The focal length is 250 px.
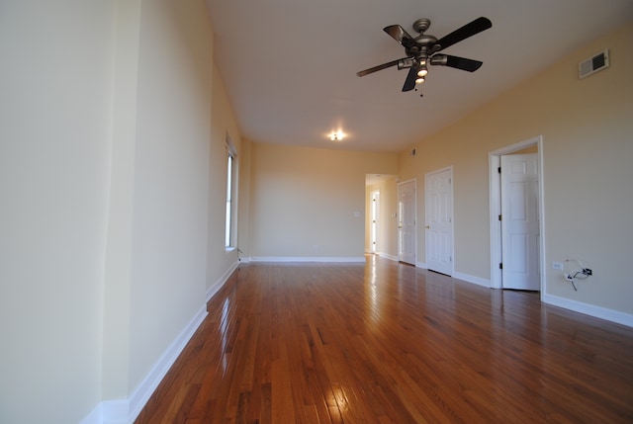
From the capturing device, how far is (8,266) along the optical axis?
701 millimetres

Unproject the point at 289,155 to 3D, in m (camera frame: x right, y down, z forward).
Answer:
(-0.68, -1.41, 6.23)

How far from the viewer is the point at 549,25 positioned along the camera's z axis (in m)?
2.40

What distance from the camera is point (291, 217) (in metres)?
6.22

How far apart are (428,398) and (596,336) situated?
1972 millimetres

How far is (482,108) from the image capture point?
404 centimetres

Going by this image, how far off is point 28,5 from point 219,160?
2634mm

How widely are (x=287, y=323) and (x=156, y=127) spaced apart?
6.17 ft

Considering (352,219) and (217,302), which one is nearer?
(217,302)

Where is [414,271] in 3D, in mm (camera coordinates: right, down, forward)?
(2074, 1251, 5250)

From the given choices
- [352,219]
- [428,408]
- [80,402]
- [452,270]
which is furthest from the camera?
[352,219]

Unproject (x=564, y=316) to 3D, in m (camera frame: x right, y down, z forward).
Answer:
(2.60, 1.10, 2.62)

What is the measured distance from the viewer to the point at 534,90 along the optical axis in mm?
3246

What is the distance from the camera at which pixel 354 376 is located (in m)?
1.51

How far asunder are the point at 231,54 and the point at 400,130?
3489 millimetres

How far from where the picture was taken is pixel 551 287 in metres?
3.06

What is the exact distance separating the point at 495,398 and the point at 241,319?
1983mm

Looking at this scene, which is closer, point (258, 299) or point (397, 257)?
point (258, 299)

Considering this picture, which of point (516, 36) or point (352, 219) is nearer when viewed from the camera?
point (516, 36)

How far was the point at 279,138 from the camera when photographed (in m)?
5.74

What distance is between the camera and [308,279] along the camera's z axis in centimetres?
428

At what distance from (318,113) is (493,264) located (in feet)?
12.2

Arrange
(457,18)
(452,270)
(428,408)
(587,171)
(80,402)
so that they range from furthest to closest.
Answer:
(452,270)
(587,171)
(457,18)
(428,408)
(80,402)
